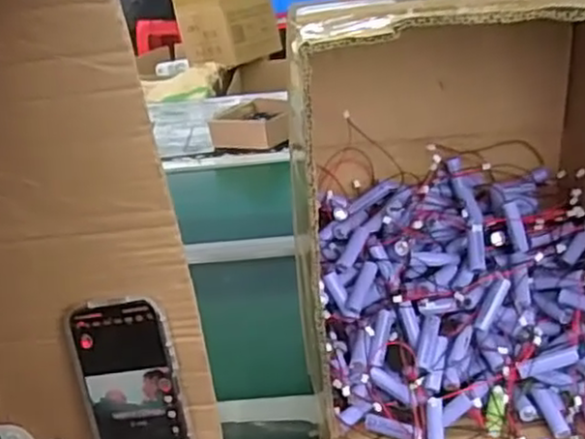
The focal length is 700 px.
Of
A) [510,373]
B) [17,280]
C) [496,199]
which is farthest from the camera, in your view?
[496,199]

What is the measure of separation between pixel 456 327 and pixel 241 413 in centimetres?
21.6

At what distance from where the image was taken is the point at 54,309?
55.2 cm

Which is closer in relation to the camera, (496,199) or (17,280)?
(17,280)

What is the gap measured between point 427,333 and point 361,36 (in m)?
0.278

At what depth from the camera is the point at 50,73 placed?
0.457 m

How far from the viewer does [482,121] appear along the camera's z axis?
0.746 m

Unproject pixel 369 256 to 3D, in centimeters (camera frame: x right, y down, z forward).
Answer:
(7.2, 3.6, 65.6)

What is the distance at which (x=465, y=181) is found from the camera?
28.72 inches

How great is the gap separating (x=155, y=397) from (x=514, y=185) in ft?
1.412

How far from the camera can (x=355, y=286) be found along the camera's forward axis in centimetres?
64.0

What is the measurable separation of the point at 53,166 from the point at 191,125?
1.006 m

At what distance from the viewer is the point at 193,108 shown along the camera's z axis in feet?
5.113

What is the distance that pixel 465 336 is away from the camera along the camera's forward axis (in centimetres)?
61.3

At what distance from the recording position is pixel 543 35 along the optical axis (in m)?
0.709

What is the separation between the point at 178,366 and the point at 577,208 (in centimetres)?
40.4

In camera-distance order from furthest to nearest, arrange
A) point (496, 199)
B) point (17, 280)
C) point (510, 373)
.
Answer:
point (496, 199)
point (510, 373)
point (17, 280)

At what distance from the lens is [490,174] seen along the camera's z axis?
738 millimetres

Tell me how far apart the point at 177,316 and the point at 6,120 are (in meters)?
0.186

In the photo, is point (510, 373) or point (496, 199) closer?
point (510, 373)

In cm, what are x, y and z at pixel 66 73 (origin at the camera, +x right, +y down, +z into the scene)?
(-14.5, -9.2, 45.4)

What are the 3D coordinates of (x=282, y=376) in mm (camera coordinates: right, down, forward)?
(-11, 167, 728)
